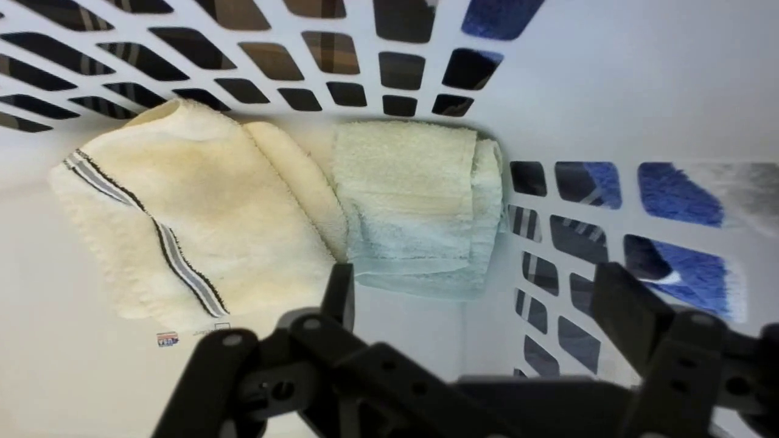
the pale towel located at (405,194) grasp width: 12.0 centimetres.
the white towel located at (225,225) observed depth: 31.0 centimetres.
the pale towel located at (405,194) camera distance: 32.8 centimetres.
